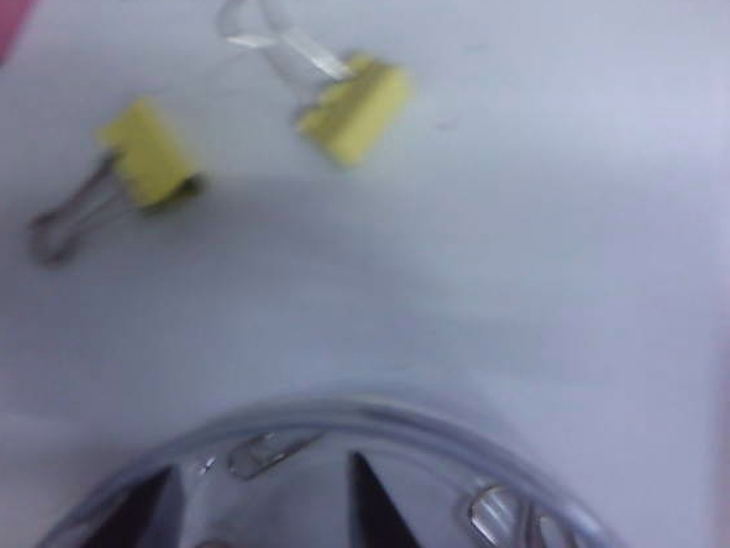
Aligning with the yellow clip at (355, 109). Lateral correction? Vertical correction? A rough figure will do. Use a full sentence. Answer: For the TCP to aim directly at the yellow clip at (355, 109), the required in-plane correction is 2 centimeters right and 4 centimeters up.
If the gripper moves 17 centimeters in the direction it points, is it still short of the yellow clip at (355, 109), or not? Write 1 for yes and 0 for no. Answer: 0
